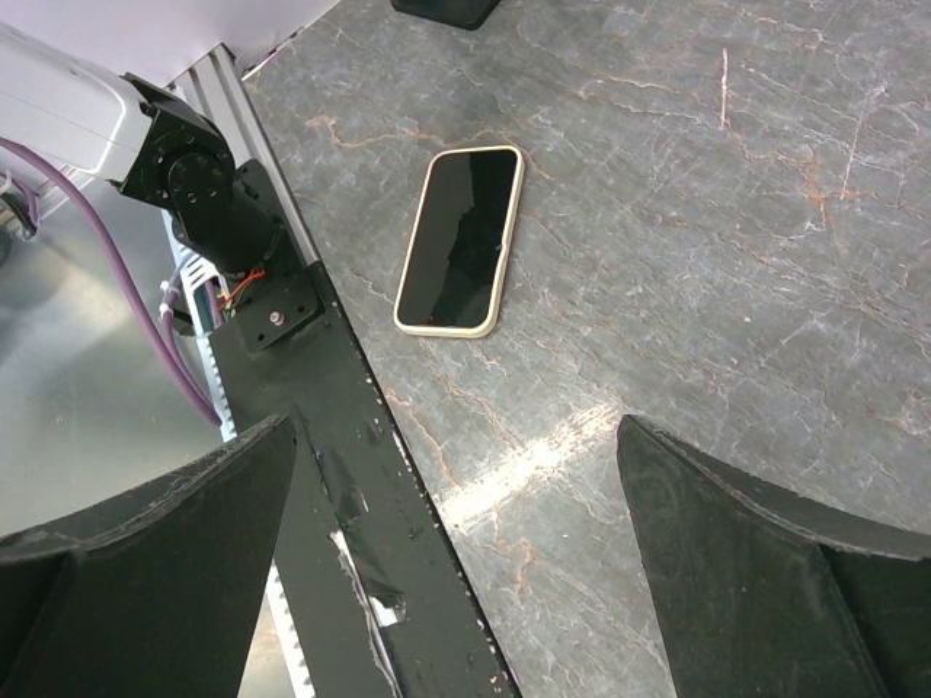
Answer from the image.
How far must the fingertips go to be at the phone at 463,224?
286 millimetres
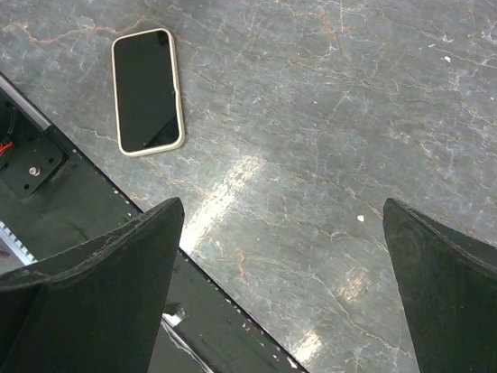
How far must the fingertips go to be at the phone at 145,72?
334 millimetres
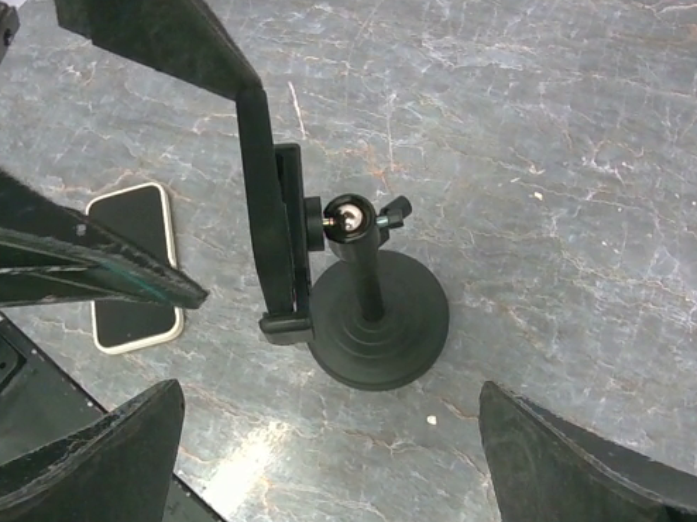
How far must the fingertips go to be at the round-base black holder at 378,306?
251 millimetres
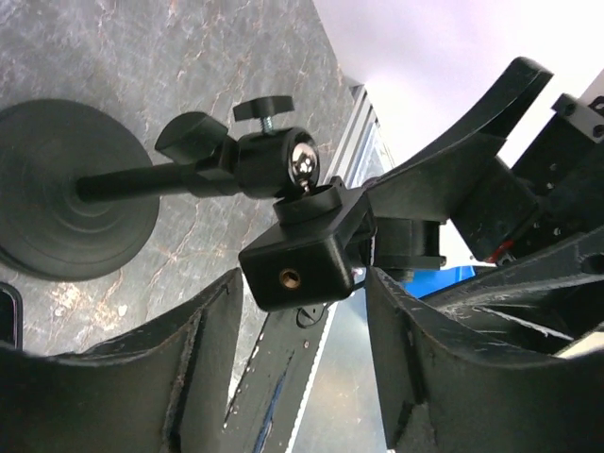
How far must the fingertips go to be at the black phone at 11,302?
166 millimetres
